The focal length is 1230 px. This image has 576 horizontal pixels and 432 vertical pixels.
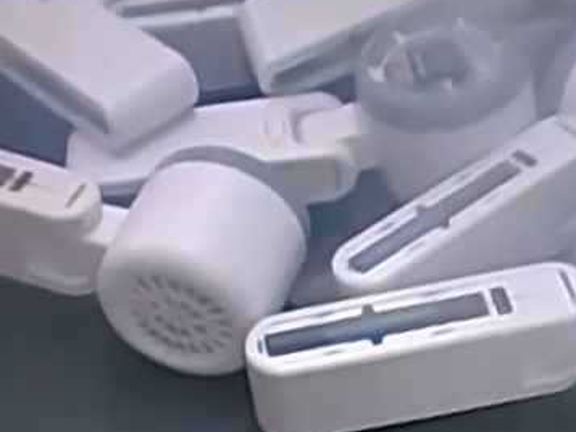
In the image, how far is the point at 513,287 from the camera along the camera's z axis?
14.57 inches

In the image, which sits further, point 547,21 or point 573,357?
point 547,21

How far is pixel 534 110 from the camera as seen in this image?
414 mm

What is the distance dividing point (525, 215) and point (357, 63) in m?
0.081

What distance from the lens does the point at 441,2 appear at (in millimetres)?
431

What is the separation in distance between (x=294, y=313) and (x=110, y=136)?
0.317 feet

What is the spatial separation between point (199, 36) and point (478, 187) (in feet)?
0.432

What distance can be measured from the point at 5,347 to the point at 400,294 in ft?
0.455

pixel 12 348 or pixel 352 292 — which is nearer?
pixel 352 292

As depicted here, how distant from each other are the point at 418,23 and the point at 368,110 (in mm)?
38

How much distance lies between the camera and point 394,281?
14.81 inches

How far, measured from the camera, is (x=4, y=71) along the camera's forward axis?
0.457m

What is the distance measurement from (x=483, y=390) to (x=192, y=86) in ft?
0.472

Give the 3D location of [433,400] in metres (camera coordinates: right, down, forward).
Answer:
(0.044, 0.056, 0.378)

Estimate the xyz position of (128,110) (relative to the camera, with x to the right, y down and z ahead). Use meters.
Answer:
(-0.055, -0.037, 0.423)

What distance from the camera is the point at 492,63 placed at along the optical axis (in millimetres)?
410

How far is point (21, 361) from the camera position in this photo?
16.22 inches

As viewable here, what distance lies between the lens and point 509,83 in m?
0.410

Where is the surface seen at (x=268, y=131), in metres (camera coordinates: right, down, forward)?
(-0.007, -0.029, 0.421)

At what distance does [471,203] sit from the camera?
0.396 metres
